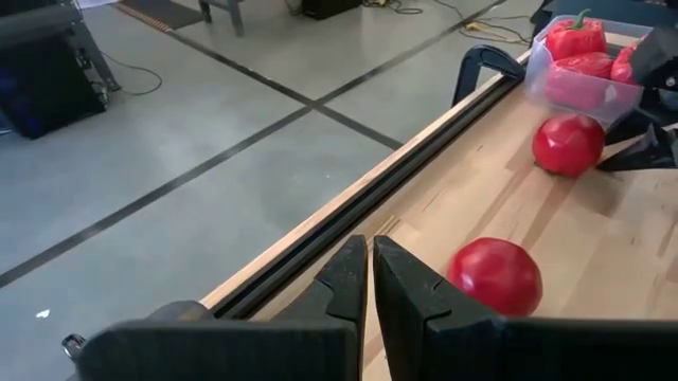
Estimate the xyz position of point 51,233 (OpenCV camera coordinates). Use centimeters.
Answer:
(-128.7, 17.7, 150.8)

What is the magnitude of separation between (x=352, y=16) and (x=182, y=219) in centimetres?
266.7

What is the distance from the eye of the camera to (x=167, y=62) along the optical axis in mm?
2716

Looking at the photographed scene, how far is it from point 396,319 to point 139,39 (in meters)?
3.806

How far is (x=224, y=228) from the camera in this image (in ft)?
4.841

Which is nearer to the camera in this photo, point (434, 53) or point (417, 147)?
point (417, 147)

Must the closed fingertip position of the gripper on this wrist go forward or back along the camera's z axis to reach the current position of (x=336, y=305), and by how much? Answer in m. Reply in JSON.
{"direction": "back", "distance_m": 0.047}

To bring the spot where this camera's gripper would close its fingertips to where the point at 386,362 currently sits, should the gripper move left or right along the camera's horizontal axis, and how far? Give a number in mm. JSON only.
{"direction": "right", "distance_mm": 23}

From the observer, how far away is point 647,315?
10.61 inches

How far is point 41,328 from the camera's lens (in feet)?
3.932

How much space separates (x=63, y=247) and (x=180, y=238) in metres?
0.512

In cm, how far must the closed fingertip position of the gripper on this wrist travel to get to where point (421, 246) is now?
23.0

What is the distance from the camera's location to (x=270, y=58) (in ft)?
8.790

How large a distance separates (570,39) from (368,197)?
0.385 meters

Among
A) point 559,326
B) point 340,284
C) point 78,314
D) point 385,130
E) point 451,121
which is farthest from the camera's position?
point 385,130

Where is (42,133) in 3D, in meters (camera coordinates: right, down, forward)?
(-1.801, -0.361, 2.049)

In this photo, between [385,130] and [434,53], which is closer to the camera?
[385,130]

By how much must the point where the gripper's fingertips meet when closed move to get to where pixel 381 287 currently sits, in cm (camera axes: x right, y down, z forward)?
(0.0, 0.5, -2.1)

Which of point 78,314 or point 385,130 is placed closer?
point 78,314

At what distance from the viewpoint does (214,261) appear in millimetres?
1352

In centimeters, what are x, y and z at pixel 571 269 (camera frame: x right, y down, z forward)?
(20.5, 6.7, 30.2)

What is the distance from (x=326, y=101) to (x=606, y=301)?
2049 millimetres

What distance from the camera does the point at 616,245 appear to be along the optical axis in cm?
31.8

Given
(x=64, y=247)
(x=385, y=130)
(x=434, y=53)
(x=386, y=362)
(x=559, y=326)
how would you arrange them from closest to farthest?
(x=559, y=326)
(x=386, y=362)
(x=64, y=247)
(x=385, y=130)
(x=434, y=53)

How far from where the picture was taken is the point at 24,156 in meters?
1.916

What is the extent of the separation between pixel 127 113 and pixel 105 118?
0.446ft

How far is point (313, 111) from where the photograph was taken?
210.0cm
